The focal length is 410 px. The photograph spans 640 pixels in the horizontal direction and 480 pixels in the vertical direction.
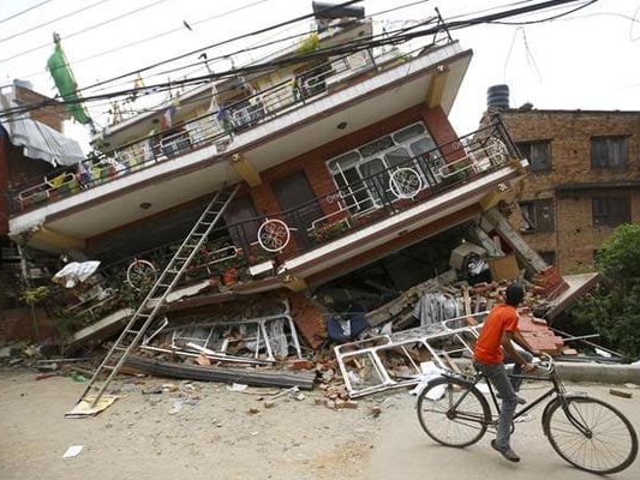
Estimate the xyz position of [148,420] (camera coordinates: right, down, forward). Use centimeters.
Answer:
(-271, 286, 670)

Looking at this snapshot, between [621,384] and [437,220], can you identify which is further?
[437,220]

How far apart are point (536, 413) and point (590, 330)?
5.53 metres

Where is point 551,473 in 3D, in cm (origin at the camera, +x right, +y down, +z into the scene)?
(241, 243, 419)

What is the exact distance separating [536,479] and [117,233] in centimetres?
1181

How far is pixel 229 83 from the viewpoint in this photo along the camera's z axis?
44.9 feet

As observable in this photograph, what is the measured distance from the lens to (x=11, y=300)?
12.3 meters

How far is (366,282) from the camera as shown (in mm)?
12111

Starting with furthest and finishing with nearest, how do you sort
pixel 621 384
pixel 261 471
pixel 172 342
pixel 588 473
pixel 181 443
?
1. pixel 172 342
2. pixel 621 384
3. pixel 181 443
4. pixel 261 471
5. pixel 588 473

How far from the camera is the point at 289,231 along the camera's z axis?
432 inches

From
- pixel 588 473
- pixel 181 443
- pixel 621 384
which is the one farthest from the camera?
pixel 621 384

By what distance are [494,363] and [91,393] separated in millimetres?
7598

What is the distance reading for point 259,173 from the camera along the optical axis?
1165cm

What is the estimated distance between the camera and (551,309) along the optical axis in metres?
9.69

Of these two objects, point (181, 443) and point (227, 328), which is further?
point (227, 328)

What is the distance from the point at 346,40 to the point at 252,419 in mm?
11989

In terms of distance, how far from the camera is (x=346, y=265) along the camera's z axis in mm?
10924

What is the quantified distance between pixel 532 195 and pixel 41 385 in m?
21.7

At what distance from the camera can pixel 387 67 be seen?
10164 millimetres

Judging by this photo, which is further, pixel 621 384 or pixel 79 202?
pixel 79 202

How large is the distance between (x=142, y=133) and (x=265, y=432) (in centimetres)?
1286

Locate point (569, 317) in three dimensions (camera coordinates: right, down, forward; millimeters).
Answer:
(6463, 2002, 10407)

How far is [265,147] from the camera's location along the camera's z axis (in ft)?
34.5
